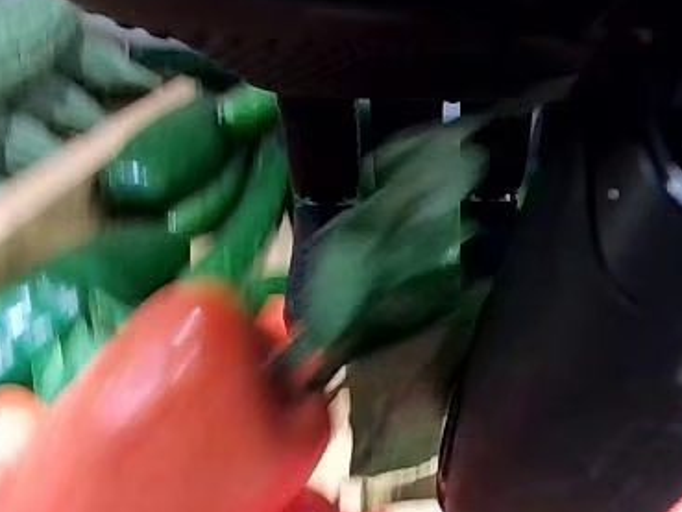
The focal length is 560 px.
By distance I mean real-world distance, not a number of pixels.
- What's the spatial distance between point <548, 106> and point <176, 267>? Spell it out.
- twenty-seven centimetres
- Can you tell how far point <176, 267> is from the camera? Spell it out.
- thirty-one centimetres
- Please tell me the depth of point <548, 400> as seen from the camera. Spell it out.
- six centimetres
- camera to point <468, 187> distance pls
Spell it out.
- eight centimetres
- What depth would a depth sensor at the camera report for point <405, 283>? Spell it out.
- eight centimetres
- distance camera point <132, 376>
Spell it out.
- nine centimetres
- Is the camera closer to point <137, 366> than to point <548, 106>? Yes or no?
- no
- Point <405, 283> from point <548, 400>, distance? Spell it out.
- three centimetres
